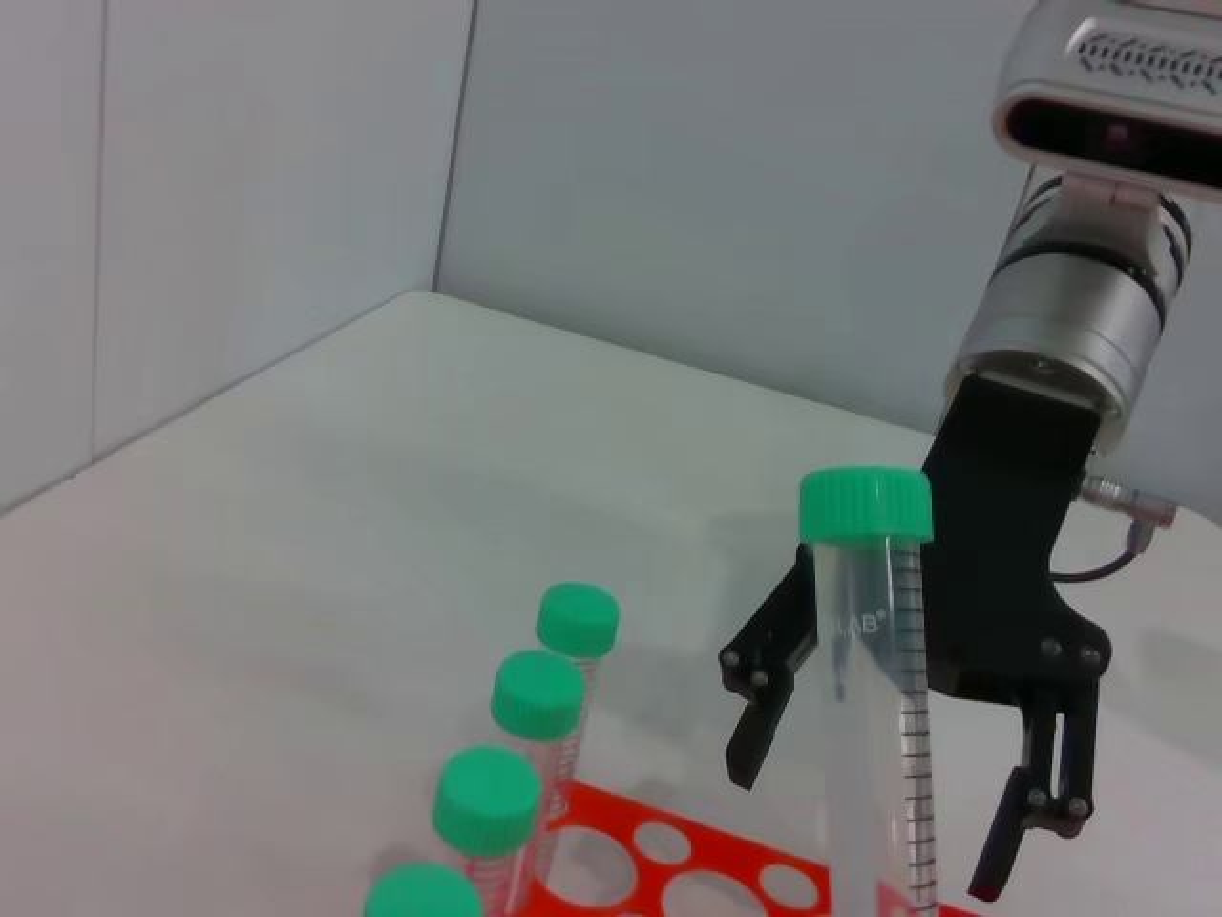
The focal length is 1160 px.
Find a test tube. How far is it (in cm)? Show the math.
Position in the image: (485, 807)
Edge pixels: (433, 811), (526, 842)
Size in the image = sqrt((526 - 433)**2 + (842 - 811)**2) = 98 px
Real size ~ 1.9 cm
Depth = focal length * real size / size in the image = 1160 * 1.9 / 98 = 22.5 cm
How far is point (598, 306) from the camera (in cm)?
82.5
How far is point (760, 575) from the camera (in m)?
0.57
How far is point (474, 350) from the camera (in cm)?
75.7
